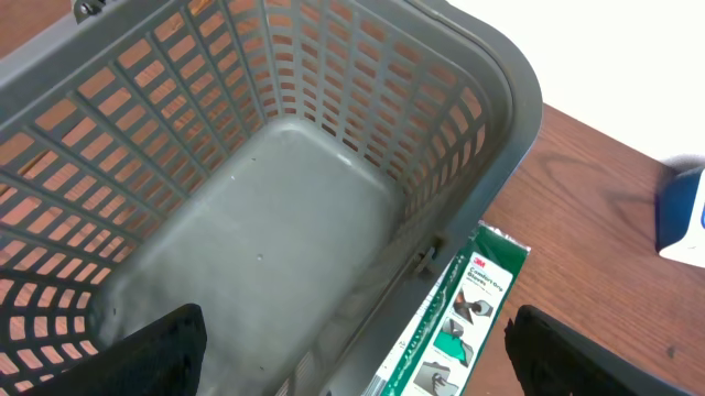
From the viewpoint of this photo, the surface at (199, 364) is 9.7 centimetres away.
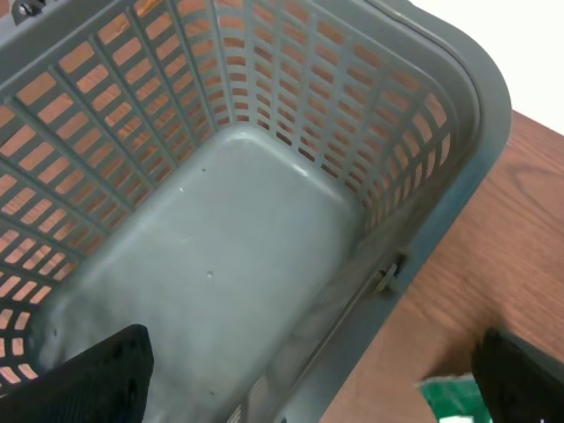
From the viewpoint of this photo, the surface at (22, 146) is 29.3 centimetres away.
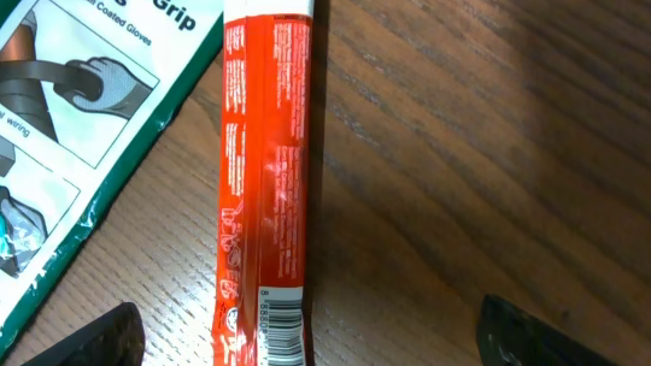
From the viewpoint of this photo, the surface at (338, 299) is 12.6 centimetres away.
